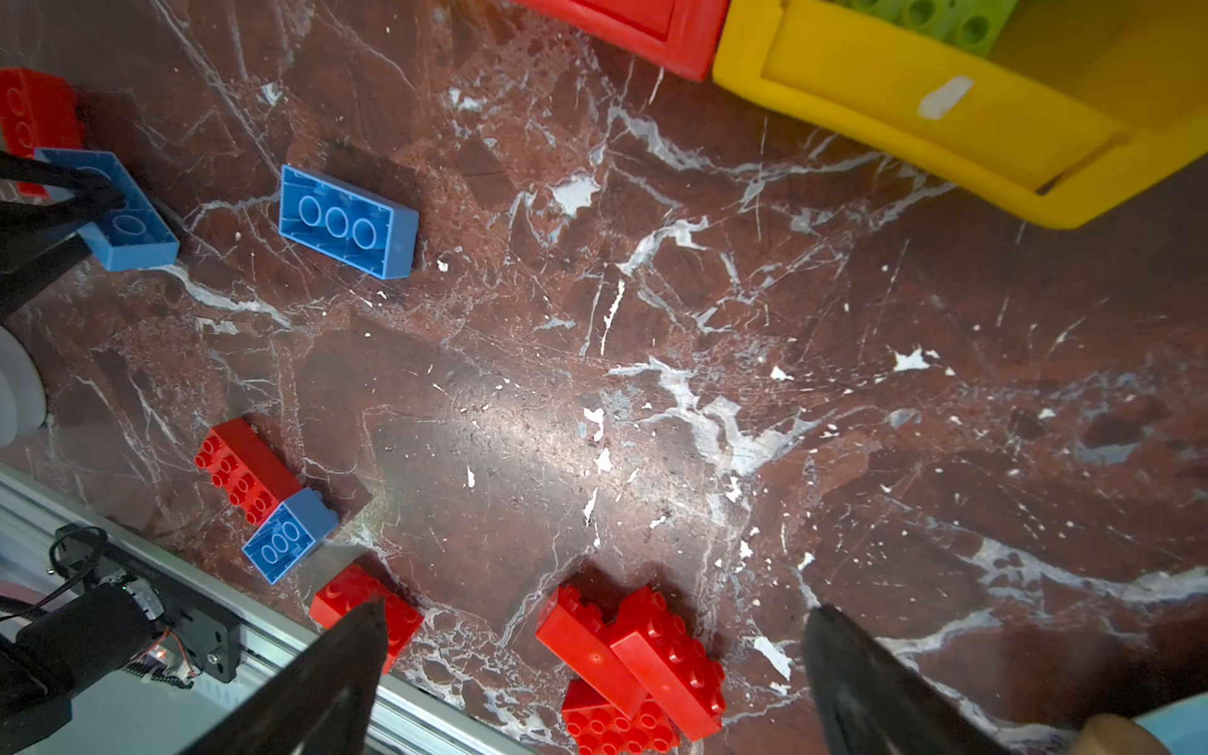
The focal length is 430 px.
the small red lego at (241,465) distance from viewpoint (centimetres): 28
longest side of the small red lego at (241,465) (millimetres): 63
